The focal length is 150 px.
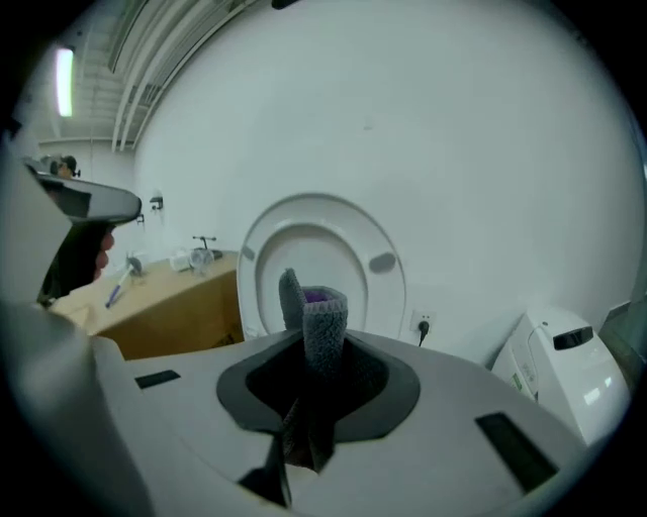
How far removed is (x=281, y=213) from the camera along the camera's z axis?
0.921ft

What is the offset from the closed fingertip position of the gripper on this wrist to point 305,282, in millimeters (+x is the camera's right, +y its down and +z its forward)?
(-26, 1, 192)

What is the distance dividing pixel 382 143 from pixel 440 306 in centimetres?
53.5

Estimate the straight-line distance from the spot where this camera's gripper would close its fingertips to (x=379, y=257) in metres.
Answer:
0.158

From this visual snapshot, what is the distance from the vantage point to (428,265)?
1.316ft

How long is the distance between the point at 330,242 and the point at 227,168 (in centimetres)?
64.7

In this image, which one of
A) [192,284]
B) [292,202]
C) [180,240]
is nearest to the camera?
[292,202]

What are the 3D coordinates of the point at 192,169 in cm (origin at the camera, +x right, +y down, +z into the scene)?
(-75.5, -50.2, 65.3)

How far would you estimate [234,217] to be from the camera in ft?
1.966

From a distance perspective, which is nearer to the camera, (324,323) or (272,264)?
(324,323)

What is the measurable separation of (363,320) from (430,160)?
45.1 cm

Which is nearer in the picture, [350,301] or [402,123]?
[350,301]

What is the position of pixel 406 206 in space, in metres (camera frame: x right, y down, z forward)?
(0.239, -0.138, 0.387)

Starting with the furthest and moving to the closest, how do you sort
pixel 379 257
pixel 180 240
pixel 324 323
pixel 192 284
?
pixel 180 240 → pixel 192 284 → pixel 379 257 → pixel 324 323

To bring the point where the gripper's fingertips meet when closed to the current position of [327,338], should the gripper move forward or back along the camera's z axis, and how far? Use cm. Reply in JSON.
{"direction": "back", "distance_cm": 2.3}

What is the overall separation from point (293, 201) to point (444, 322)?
59.4cm

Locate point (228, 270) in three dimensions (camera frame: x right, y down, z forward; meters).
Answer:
(-0.291, 0.047, 0.431)

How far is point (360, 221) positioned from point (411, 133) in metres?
0.366

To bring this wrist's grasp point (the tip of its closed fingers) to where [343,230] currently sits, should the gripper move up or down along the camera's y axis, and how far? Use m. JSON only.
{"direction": "up", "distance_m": 0.092}

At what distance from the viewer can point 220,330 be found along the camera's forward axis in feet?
1.260

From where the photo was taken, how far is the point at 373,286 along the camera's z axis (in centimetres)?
23.3

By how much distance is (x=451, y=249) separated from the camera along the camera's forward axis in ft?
1.199

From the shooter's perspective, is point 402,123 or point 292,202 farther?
point 402,123

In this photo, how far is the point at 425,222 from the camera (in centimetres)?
37.9

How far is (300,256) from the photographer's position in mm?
292

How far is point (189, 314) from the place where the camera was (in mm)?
299

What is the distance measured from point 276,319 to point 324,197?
291mm
